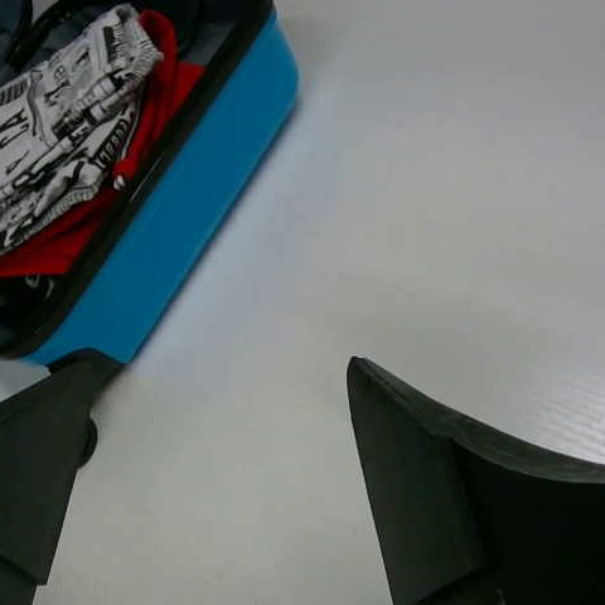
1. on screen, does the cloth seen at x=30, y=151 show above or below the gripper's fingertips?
above
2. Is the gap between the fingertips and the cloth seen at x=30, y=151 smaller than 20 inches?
yes
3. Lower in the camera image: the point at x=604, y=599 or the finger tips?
the point at x=604, y=599
